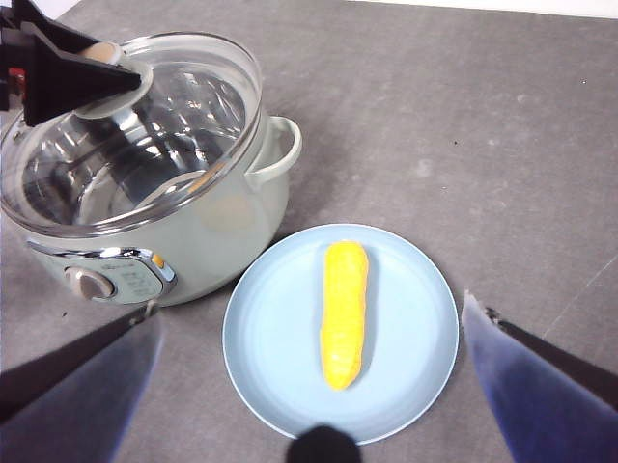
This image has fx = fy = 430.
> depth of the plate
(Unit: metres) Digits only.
0.39
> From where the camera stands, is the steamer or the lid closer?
steamer
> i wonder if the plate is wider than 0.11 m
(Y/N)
Y
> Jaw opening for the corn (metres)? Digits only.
0.04
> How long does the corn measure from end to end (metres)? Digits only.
0.13
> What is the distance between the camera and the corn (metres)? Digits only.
0.36
